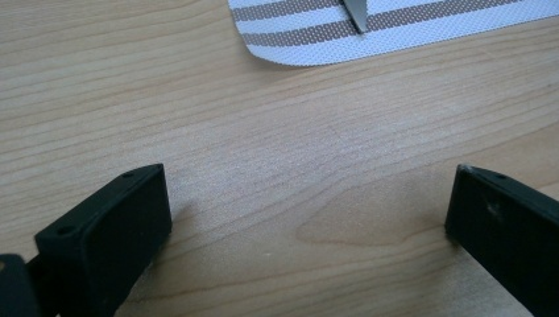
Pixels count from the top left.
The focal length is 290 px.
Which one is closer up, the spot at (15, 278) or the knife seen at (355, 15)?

The spot at (15, 278)

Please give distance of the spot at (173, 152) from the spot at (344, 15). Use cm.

10.6 cm

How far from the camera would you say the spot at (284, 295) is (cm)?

8.9 cm

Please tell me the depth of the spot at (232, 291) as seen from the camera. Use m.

0.089 m

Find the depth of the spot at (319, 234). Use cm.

9.7 cm

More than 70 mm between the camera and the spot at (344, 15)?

Yes

